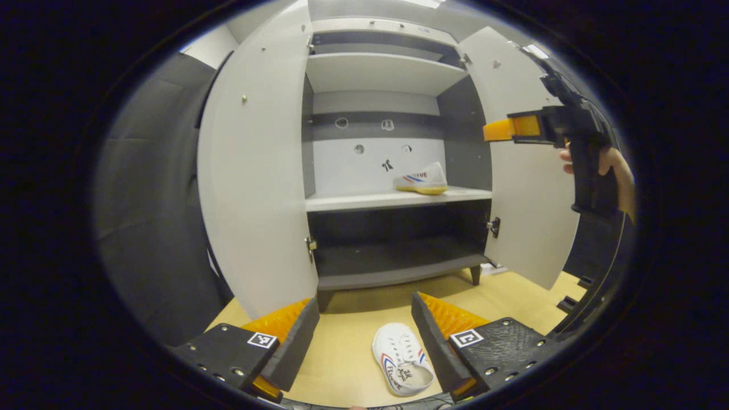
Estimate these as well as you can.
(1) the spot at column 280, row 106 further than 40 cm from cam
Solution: no
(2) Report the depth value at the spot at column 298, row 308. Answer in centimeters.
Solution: 11.8 cm
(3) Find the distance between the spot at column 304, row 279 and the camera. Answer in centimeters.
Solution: 30.1 cm
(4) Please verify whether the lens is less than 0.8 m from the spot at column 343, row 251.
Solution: yes
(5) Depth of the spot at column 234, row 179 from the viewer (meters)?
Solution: 0.134 m
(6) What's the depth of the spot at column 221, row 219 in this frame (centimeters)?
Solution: 11.2 cm
